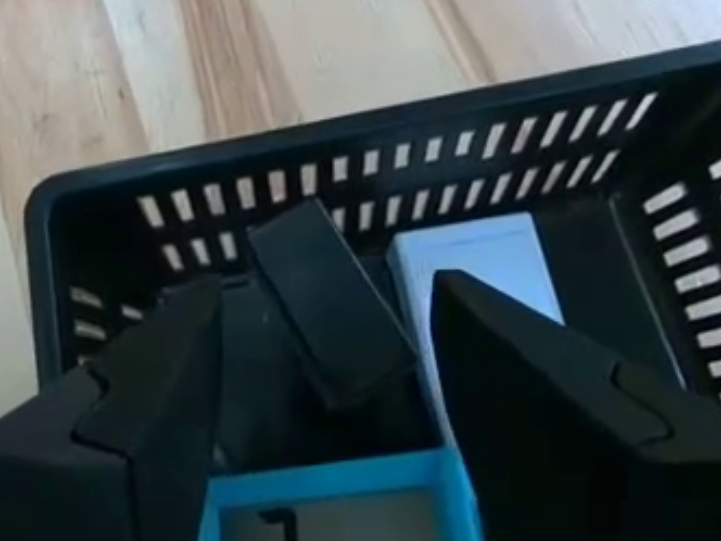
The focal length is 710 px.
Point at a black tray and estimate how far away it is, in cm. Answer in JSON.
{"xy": [715, 218], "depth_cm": 15.9}
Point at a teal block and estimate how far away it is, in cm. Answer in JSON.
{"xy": [333, 518], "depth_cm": 14.8}
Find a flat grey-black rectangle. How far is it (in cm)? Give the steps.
Location: (326, 309)
Opposite edges: (286, 213), (377, 391)
Size in pixels = sqrt((377 - 286)^2 + (391 - 213)^2) = 200 px
True size ≈ 3.4 cm
Distance = focal length * true size / size in pixels = 710 * 3.4 / 200 = 12.1 cm
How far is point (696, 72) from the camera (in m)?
0.146
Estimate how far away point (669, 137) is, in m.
0.165
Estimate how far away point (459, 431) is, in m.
0.095
